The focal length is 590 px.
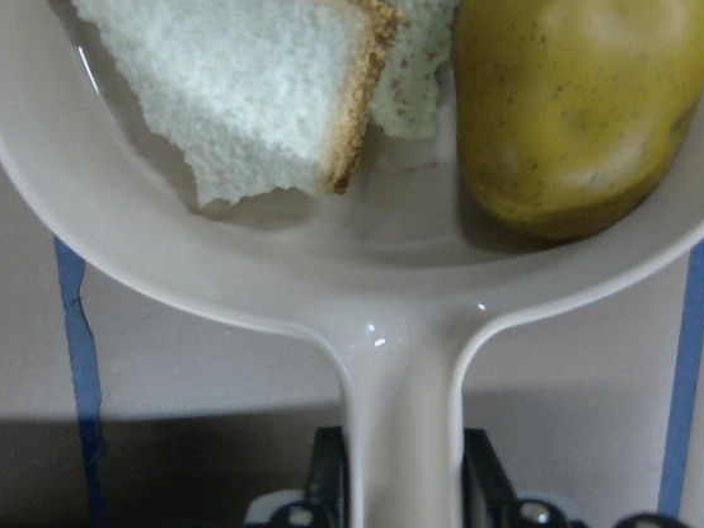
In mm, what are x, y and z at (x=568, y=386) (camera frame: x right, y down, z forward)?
(87, 49, 236)

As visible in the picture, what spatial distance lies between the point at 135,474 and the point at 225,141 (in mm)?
146

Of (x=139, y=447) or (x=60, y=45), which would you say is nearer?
(x=60, y=45)

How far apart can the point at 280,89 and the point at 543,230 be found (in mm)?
86

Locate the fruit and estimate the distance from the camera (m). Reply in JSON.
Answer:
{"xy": [585, 88], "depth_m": 0.150}

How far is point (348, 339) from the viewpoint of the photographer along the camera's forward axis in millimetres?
154

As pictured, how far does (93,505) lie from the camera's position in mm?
244

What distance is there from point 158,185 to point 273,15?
0.07 m

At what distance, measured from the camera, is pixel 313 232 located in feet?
0.65

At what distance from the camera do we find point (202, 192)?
191 millimetres

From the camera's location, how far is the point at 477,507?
133mm

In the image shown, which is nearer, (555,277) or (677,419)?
(555,277)

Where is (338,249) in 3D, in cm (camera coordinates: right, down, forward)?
(-0.4, -0.5, 19.8)

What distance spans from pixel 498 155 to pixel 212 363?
0.14 metres

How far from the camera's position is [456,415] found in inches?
5.69

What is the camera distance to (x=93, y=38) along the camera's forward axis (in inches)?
7.22

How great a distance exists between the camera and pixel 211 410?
0.771 feet

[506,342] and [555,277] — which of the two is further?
[506,342]
